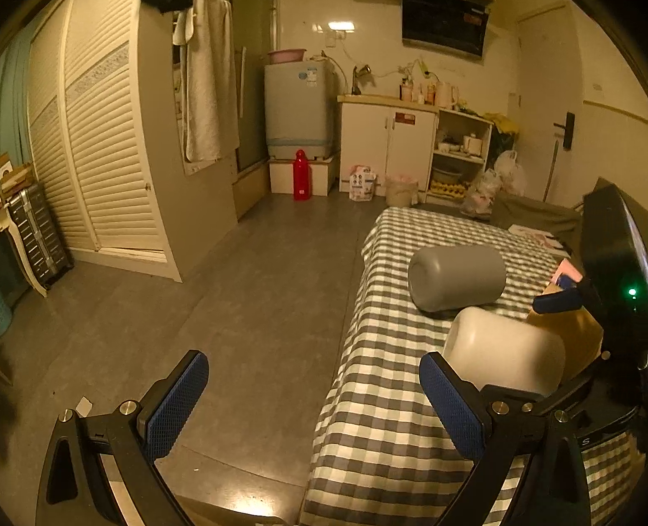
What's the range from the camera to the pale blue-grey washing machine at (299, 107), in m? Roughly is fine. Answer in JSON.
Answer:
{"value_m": 1.63}
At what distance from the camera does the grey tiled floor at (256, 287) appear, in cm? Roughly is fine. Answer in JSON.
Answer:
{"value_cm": 108}
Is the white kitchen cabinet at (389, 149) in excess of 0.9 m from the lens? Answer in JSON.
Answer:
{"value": true}
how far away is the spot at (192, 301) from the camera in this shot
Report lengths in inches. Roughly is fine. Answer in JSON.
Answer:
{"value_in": 39}
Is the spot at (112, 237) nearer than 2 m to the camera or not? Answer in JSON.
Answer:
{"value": true}
